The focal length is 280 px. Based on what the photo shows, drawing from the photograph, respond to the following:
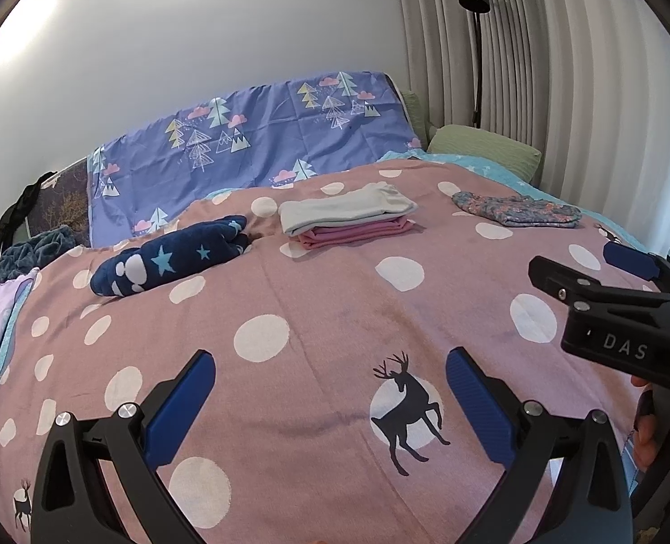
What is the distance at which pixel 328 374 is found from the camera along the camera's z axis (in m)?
0.264

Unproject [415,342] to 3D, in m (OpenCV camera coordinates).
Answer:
(0.083, 0.073, 0.270)

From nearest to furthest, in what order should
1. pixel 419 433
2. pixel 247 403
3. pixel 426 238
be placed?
pixel 419 433, pixel 247 403, pixel 426 238

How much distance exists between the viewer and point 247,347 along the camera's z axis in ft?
0.989

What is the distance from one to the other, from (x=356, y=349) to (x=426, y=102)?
1.592 m

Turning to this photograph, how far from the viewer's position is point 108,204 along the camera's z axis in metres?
0.823

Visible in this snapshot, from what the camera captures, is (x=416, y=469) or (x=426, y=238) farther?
(x=426, y=238)

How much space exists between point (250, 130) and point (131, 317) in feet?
2.997

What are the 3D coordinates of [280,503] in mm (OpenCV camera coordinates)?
(-44, 186, 160)

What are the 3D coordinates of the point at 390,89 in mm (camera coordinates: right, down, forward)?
(273, -899, 1130)

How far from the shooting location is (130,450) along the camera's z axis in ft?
0.142

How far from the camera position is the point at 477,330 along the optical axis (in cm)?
27.0

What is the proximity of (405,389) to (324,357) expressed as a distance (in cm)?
9.0

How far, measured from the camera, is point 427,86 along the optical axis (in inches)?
50.01

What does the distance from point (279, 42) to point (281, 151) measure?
64.8 cm

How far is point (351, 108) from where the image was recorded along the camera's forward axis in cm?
109.3

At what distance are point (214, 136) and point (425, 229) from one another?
94.3 cm

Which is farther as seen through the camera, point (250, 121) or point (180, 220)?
point (250, 121)

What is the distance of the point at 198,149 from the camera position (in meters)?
0.944

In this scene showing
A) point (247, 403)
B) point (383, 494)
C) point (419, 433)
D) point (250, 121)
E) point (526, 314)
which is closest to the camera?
point (383, 494)

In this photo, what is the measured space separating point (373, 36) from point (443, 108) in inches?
23.12

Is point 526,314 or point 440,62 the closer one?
point 526,314

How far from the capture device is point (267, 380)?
0.866 ft
